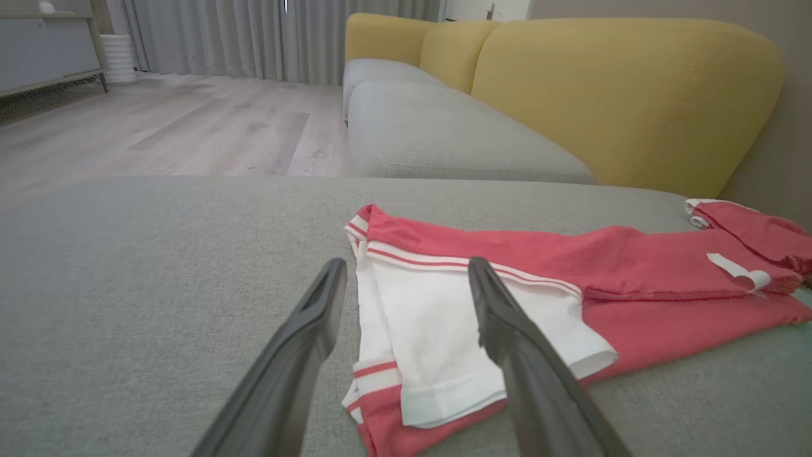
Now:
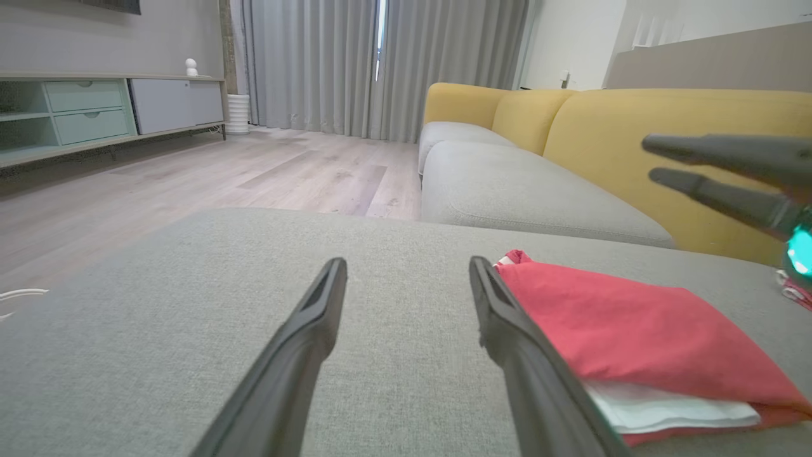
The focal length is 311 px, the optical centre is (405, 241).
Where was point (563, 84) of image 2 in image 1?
[488, 15]
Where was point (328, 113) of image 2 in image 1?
[233, 53]
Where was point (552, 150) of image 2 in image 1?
[479, 87]
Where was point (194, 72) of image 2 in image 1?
[49, 8]
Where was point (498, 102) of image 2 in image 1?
[423, 36]
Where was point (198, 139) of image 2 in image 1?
[72, 94]
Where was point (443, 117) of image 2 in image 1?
[365, 53]
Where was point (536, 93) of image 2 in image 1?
[461, 25]
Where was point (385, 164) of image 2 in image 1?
[307, 110]
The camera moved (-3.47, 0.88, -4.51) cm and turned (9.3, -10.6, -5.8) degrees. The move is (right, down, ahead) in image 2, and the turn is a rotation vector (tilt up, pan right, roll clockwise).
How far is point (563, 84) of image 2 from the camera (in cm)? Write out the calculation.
Match in image 1: (488, 15)
Lens distortion: small
Without the rotation = (488, 15) rotated by (-9.3, 10.6, 5.8) degrees = (562, 83)
Disparity in x = 562 - 563 = -1 px, too small to triangulate
Depth by eye ≈ 213.0 cm
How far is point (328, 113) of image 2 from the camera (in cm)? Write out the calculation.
Match in image 1: (233, 53)
Lens distortion: small
Without the rotation = (233, 53) rotated by (-9.3, 10.6, 5.8) degrees = (326, 116)
Disparity in y = 116 - 113 = 3 px, too small to triangulate
Depth by eye ≈ 360.0 cm
